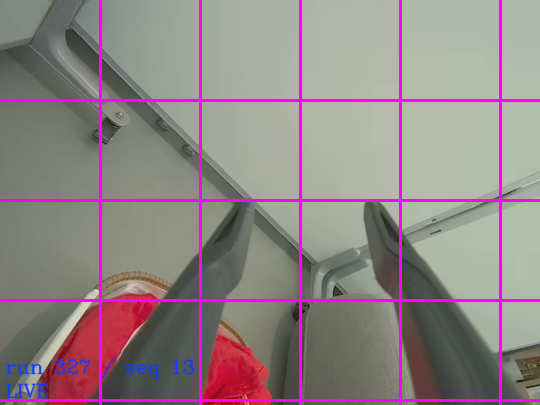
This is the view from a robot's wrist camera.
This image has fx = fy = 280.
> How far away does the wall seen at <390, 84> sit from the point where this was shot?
63.8 centimeters.
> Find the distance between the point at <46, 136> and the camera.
61.0 centimeters.
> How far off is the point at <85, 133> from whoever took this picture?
68.4 centimeters.
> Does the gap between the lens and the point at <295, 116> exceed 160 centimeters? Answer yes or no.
No.
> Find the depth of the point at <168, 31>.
67.5 centimeters.
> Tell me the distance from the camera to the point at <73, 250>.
54.4 centimeters.
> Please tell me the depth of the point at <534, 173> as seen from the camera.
68.1 centimeters.
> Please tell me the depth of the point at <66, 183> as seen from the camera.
59.7 centimeters.
